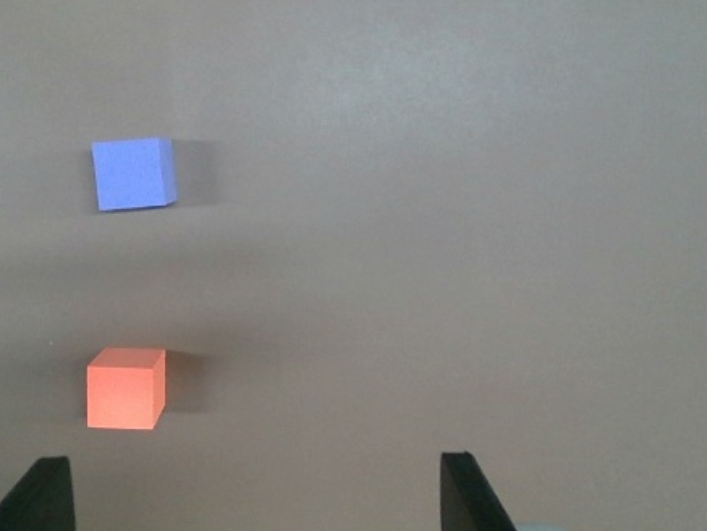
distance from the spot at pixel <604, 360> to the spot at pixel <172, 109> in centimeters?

50.4 cm.

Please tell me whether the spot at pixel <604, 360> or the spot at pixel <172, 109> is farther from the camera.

The spot at pixel <604, 360>.

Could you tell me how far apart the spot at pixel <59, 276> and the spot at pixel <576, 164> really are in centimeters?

52.4 cm.

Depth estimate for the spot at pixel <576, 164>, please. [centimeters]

62.9 cm.

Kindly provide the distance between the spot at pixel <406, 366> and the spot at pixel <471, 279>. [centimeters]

11.1 cm.

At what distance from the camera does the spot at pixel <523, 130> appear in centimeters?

61.8 cm.

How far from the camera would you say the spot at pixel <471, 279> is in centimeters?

64.2 cm.

